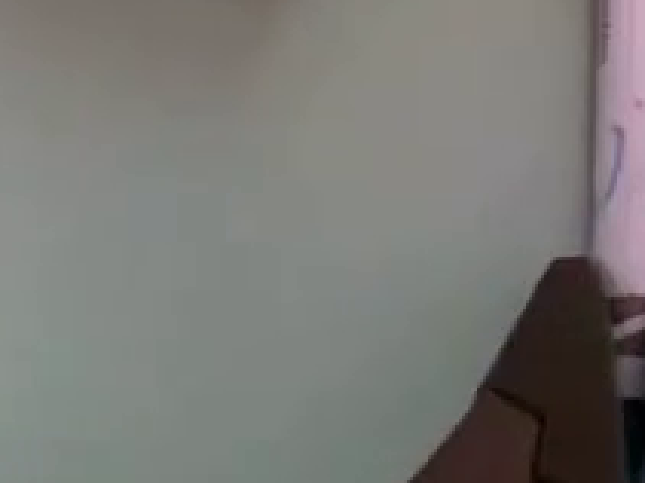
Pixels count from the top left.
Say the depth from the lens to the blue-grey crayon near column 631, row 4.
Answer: I'd say 0.10m.
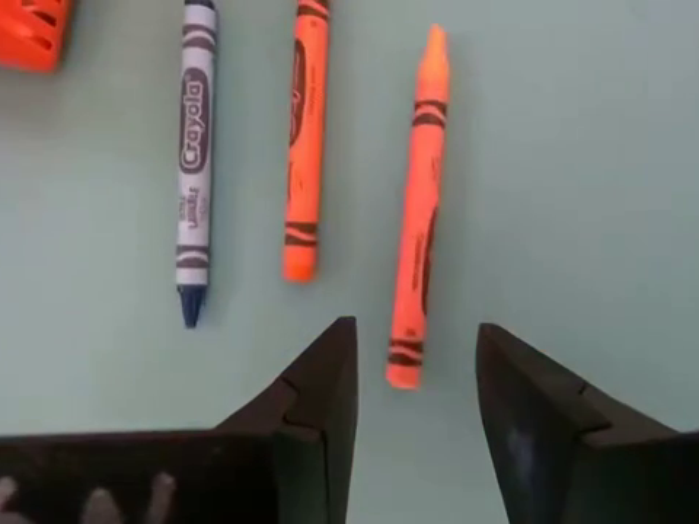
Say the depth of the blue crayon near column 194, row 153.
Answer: I'd say 0.13m.
